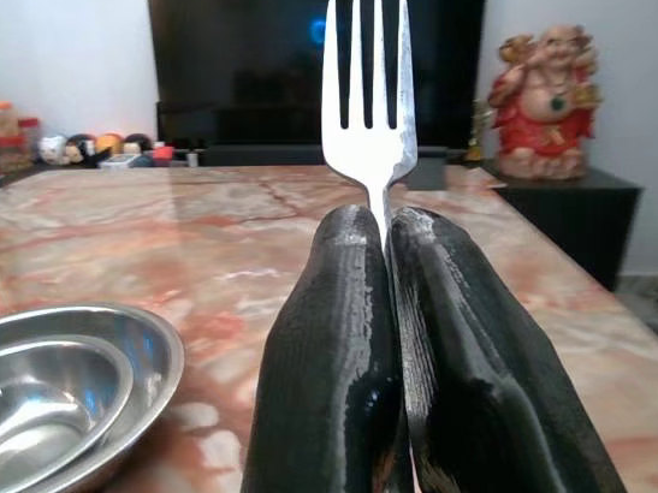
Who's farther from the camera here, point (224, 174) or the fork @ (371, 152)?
point (224, 174)
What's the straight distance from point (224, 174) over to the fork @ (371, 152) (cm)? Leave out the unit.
80.8
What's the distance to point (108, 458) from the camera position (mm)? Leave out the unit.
189
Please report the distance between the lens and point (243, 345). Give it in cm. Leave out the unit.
34.5
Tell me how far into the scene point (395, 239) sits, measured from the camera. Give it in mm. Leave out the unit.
87
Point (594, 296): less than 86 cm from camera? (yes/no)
yes
